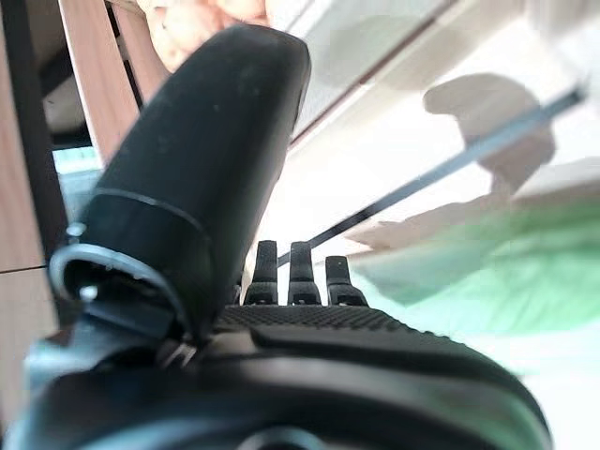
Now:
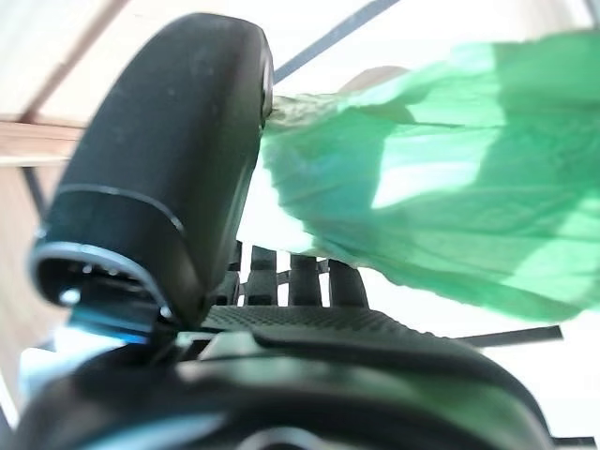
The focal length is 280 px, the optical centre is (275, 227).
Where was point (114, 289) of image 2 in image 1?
on the gripper
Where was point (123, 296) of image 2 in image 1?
on the gripper
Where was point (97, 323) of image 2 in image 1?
moved
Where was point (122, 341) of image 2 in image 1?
moved
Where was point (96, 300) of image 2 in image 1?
on the gripper
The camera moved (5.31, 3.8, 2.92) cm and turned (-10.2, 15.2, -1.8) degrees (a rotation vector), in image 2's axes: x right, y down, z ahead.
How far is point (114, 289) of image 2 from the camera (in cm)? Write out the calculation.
Same point in image 1: it moves with the camera, so can't triangulate
Depth by eye ≈ 5.0 cm
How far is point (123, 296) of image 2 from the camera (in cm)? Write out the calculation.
Same point in image 1: it moves with the camera, so can't triangulate
Depth by eye ≈ 5.0 cm
